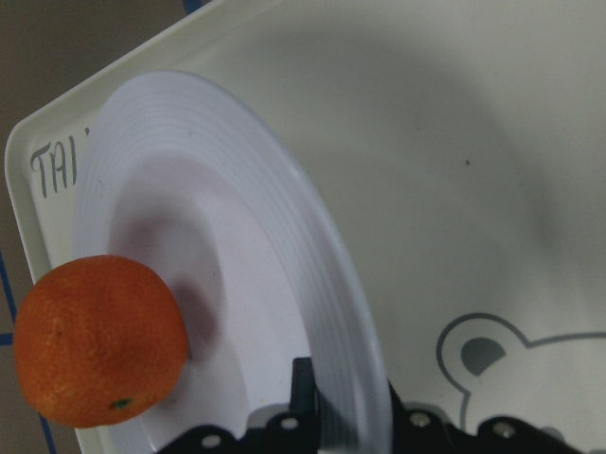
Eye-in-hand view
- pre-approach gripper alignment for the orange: left 0.087 meters, then up 0.016 meters
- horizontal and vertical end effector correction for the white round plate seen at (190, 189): left 0.056 meters, then up 0.071 meters
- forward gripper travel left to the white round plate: 0.016 meters
